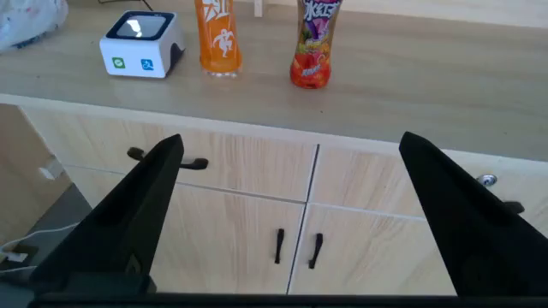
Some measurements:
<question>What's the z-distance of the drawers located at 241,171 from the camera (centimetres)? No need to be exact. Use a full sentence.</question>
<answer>The drawers located at 241,171 appear at a camera distance of 44 cm.</answer>
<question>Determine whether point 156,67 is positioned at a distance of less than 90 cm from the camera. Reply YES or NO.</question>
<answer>YES</answer>
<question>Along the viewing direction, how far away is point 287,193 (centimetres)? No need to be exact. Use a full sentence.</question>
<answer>The scene depth at point 287,193 is 46 cm.</answer>
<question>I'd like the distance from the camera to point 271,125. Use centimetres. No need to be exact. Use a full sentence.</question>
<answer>Point 271,125 sits 38 cm from the camera.</answer>
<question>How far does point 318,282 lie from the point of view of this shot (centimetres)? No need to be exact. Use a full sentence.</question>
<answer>The depth of point 318,282 is 74 cm.</answer>
